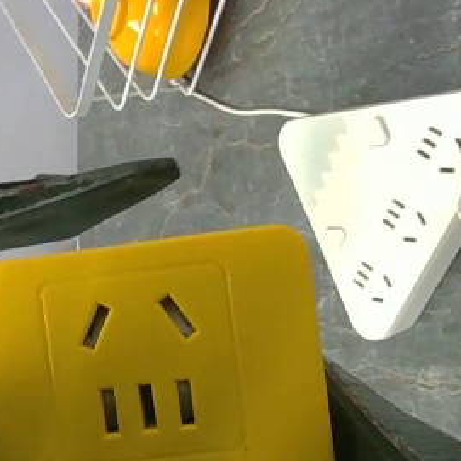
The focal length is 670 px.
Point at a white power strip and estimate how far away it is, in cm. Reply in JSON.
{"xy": [380, 172], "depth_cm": 34.4}
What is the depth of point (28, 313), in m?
0.111
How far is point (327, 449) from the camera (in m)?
0.111
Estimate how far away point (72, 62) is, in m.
0.777
